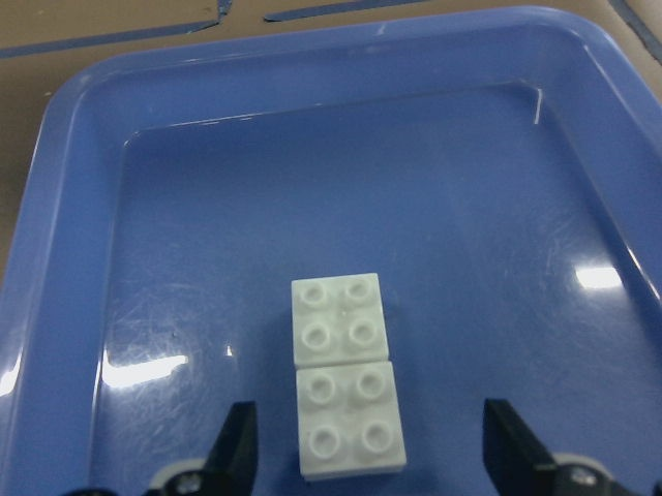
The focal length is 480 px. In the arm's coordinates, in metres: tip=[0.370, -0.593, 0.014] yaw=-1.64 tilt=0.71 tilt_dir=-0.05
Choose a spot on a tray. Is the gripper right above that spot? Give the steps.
Tray: pixel (470, 157)
Spot straight below the gripper: (368, 421)
Offset right in the image: about 0.056 m
Offset up in the image: about 0.122 m
Image right, in the arm's axes = (cos(yaw), sin(yaw)) = (cos(-1.64), sin(-1.64)) = (-0.069, -0.998)
Image up, in the arm's axes = (-sin(yaw), cos(yaw)) = (0.998, -0.069)
Move = offset right * image right + offset up * image up = 0.056 * (-0.069, -0.998) + 0.122 * (0.998, -0.069) = (0.118, -0.064) m
New position = tip + move = (0.370, -0.593) + (0.118, -0.064) = (0.488, -0.657) m
Distance to move = sqrt(0.118^2 + (-0.064)^2) = 0.134 m
Lined up (within 0.02 m)? 0.134 >= 0.02, so no
